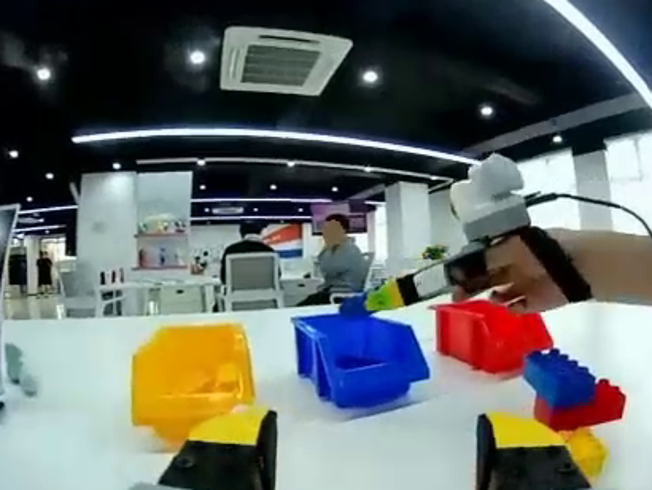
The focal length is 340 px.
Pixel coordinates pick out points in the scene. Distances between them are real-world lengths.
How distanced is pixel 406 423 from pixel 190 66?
3.237m

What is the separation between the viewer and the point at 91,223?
420.1 cm

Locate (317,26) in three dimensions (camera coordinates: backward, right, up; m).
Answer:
(-2.237, -0.119, 1.717)

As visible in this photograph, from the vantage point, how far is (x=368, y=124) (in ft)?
13.668

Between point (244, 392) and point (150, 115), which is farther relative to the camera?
point (150, 115)

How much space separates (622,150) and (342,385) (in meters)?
5.167

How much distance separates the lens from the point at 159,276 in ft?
11.668

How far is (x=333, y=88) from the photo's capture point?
3271 mm

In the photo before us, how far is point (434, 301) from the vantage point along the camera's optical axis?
1.118 meters

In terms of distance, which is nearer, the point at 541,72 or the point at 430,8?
the point at 430,8

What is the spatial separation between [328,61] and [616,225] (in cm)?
418.1

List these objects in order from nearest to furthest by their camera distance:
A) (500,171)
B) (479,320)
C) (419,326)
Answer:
(500,171) < (479,320) < (419,326)

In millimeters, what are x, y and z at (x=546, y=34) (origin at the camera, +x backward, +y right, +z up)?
(-2012, 1819, 1887)

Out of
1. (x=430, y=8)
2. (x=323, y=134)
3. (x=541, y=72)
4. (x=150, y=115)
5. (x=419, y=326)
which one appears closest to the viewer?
(x=419, y=326)

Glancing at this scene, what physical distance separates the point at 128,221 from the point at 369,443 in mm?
5204

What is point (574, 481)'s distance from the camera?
0.146ft

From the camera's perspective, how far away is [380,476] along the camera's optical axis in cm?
19.7

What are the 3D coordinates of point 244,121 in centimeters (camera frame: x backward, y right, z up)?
(-389.2, -104.0, 152.2)

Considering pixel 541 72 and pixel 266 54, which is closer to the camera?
pixel 266 54

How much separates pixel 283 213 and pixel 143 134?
115.69 inches

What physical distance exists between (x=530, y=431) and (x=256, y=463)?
0.080 m

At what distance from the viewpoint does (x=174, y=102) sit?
10.416ft

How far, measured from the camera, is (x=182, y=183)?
393.4 cm
